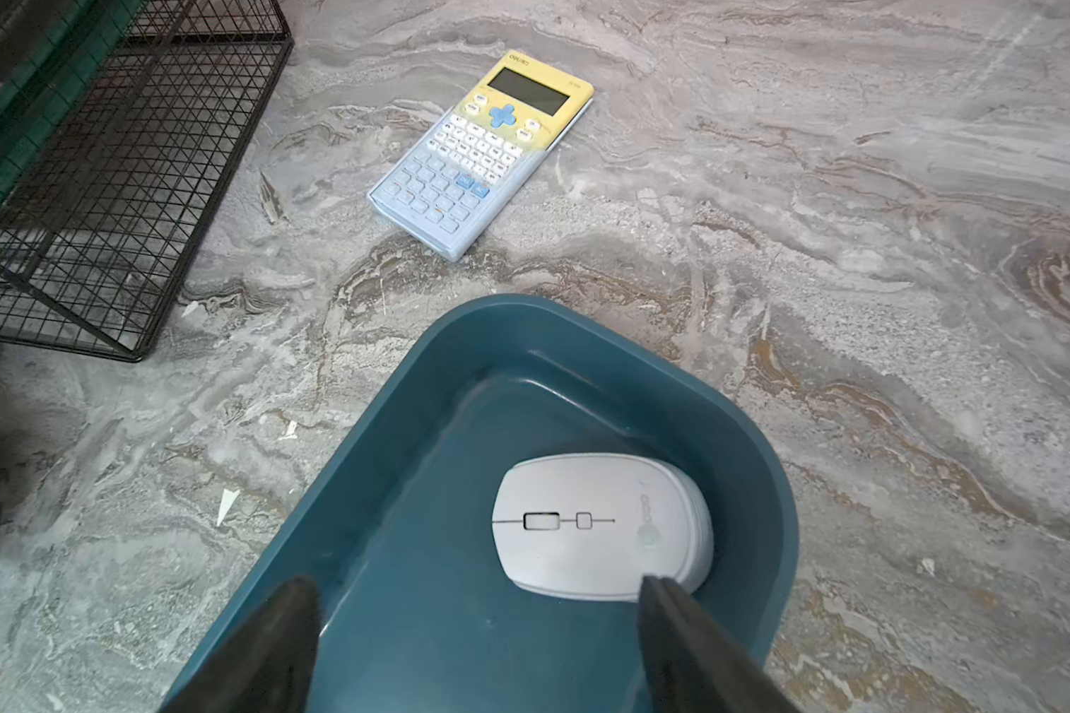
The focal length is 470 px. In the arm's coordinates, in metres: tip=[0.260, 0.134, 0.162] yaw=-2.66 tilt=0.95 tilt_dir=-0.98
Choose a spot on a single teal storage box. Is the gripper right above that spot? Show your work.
Single teal storage box: at (418, 414)
Where the gripper would land: (529, 600)
Error right in the image ≈ -0.050 m
Error up in the image ≈ 0.077 m
Image right, in the arm's axes = (cos(yaw), sin(yaw)) = (cos(-2.66), sin(-2.66)) = (-0.886, -0.463)
Image up, in the arm's axes = (-sin(yaw), cos(yaw)) = (0.463, -0.886)
Move = error right × image right + error up × image up = -0.050 × (-0.886, -0.463) + 0.077 × (0.463, -0.886) = (0.080, -0.045) m
New position = tip + move = (0.260, 0.134) + (0.080, -0.045) = (0.340, 0.089) m
Distance to move = √(0.080² + (-0.045)²) = 0.092 m
Lined up (within 0.02 m)? 0.092 ≥ 0.02, so no
